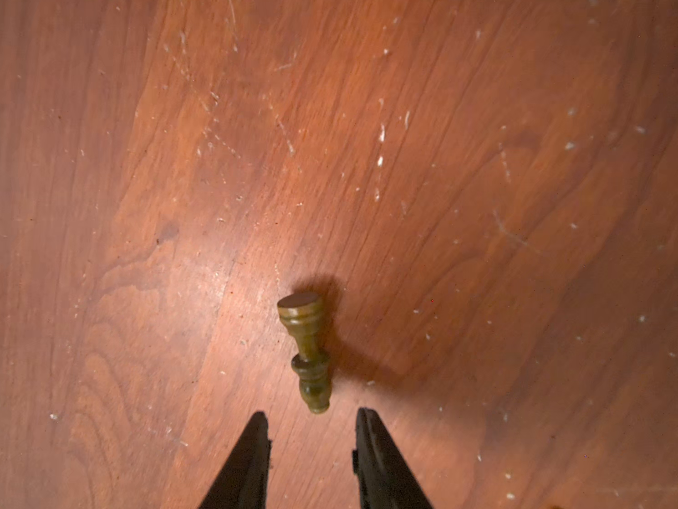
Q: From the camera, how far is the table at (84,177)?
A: The camera is 12.6 cm from the table at (84,177).
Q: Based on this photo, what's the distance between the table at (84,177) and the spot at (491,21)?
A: Roughly 16.3 cm.
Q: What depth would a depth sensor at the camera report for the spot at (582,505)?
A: About 11.5 cm from the camera.
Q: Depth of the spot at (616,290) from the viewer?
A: The depth is 10.2 cm.
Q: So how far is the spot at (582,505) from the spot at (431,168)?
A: ~12.3 cm
